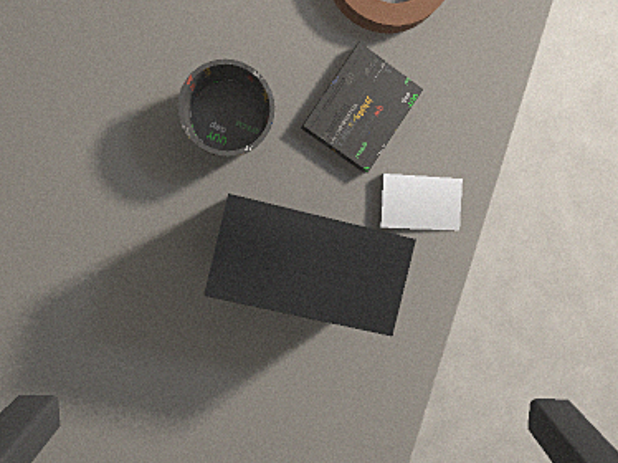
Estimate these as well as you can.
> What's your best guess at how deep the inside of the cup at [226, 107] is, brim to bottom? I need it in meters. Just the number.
0.047
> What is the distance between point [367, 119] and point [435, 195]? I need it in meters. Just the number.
0.095
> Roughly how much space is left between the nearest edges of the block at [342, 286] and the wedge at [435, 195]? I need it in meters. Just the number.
0.005
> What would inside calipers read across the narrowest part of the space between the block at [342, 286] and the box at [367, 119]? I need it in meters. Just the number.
0.049
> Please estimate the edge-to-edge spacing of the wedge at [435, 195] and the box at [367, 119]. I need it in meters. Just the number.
0.013
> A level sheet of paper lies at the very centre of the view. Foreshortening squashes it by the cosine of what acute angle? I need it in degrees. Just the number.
8
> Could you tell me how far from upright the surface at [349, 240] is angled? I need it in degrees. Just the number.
90
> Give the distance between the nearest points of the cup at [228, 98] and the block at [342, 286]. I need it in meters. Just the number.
0.030
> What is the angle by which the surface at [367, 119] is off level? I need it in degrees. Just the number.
0
